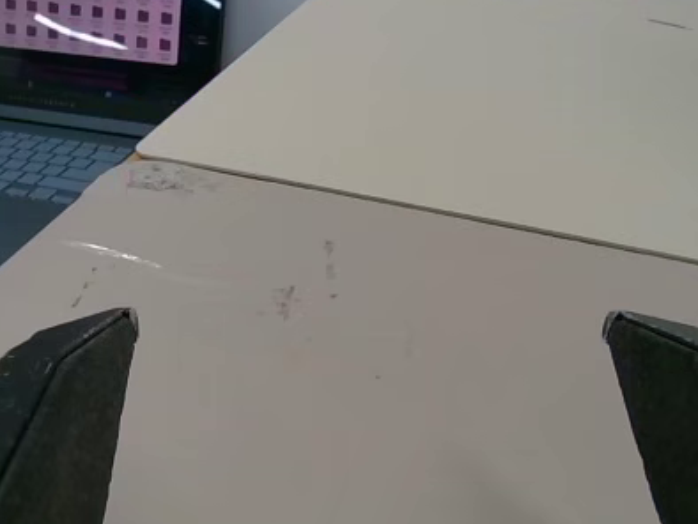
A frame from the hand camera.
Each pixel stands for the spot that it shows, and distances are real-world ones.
Query: What's the as-the-crow-flies distance from point (325, 246) to point (162, 280)?
Result: 0.053 metres
Query: Is it the case that point (649, 39) is closer to the camera than point (488, 487)? (yes/no)
Result: No
Query: How far do you reckon point (179, 197) is from point (457, 308)?
Result: 0.103 metres
Query: I'd like to know how much farther point (68, 64) is than point (162, 280) from where the camera is.
Result: 0.437 metres
Query: Checking: how far is point (179, 197) from my camera right now?
Result: 0.240 metres
Query: distance camera point (325, 246)
Result: 0.222 metres
Query: Could you estimate how far point (457, 308) is from the camera?
Result: 0.201 metres
Query: Tell me the distance between point (488, 487) and point (649, 39).
Result: 0.405 metres
